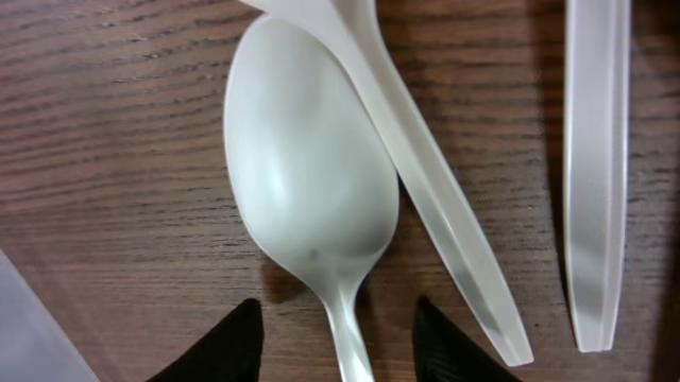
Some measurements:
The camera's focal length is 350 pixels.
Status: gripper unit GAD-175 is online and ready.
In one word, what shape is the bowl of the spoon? Oval
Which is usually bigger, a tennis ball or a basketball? A basketball is bigger than a tennis ball.
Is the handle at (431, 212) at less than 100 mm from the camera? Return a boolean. true
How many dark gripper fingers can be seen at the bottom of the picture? Two dark gripper fingers can be seen.
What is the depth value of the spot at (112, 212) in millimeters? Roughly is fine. Depth: 92 mm.
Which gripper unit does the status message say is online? The gripper unit that is online is GAD-175.
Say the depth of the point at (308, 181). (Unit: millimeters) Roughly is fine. Maybe 71 mm.
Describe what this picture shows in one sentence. A white plastic spoon lies face down on a brown wood-grain surface beside other white plastic handles, with two dark gripper fingers at the bottom edge.
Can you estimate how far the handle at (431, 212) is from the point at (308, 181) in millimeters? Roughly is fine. Just about 30 mm.
